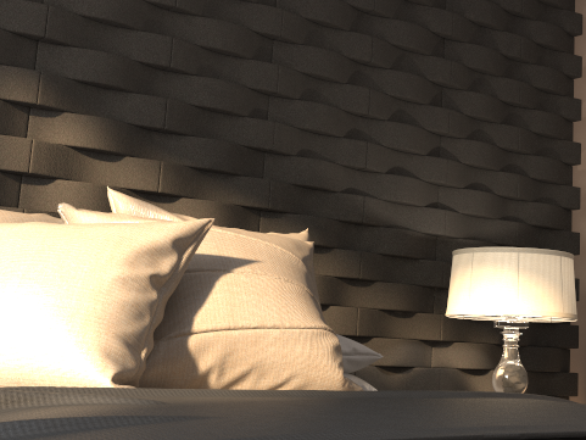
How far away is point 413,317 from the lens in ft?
13.1

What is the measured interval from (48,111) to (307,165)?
2.95ft

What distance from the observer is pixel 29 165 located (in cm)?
319

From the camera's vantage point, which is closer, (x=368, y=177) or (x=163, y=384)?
(x=163, y=384)

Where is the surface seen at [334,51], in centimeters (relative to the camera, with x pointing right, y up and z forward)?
(15, 61, 388)

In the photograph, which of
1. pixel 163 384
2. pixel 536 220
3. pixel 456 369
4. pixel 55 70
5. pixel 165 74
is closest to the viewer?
pixel 163 384

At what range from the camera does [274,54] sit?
3.74 m

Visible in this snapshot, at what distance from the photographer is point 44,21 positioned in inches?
127

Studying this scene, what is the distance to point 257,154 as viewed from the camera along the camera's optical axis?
145 inches

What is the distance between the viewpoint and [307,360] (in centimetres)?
237

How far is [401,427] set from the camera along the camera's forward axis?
1486 millimetres

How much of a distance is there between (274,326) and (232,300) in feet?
0.35

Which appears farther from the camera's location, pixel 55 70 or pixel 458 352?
pixel 458 352

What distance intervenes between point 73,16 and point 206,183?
0.66 meters

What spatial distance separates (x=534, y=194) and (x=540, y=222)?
4.8 inches

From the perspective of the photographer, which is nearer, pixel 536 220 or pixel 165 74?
pixel 165 74

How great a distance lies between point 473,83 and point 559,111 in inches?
20.7

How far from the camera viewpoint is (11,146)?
3.17 meters

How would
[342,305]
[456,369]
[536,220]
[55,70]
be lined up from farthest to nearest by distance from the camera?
[536,220], [456,369], [342,305], [55,70]

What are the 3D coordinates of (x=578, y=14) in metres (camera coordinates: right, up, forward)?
(1.27, 0.92, 4.66)

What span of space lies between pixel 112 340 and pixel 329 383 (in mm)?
555

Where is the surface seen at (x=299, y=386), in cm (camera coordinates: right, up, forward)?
(2, -36, 238)

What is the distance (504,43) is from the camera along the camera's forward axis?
14.4 ft
